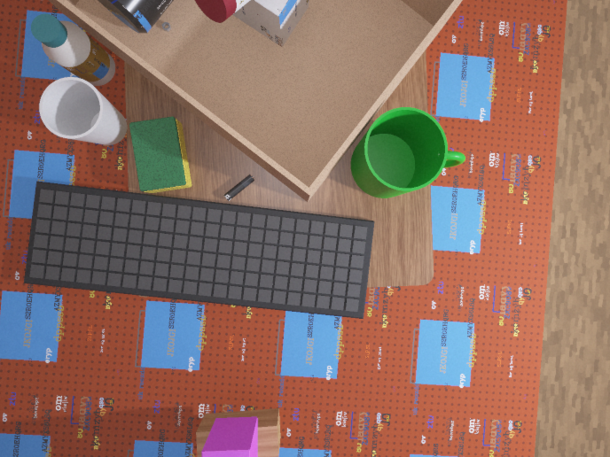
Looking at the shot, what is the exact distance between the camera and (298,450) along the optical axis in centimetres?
53.4

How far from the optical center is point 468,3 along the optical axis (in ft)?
1.746

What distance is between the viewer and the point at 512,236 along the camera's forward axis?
53.5 centimetres

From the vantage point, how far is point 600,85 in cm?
124.4

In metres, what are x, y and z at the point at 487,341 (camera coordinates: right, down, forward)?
(0.250, 0.155, 0.536)

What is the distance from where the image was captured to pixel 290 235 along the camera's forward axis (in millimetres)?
512

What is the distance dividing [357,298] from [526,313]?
9.37 inches

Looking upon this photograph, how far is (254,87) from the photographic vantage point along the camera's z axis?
1.719 feet

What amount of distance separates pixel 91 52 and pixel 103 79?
0.050m

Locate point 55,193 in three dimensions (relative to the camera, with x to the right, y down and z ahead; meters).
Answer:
(-0.314, -0.044, 0.511)

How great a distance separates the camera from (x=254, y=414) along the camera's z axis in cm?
51.9

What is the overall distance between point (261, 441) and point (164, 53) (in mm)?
507

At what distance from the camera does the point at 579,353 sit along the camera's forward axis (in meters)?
1.250

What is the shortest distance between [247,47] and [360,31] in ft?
0.499
